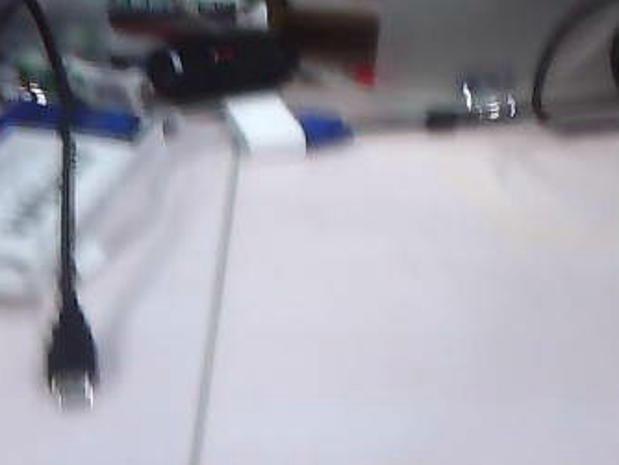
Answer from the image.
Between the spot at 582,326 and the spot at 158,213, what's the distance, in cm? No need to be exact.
~24 cm

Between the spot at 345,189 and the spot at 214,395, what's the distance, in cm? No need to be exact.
~20 cm

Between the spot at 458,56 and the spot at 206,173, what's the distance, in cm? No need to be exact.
~22 cm

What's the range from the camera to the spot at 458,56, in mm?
~627 mm

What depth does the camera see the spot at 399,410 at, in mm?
~349 mm

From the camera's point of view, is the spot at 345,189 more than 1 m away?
No

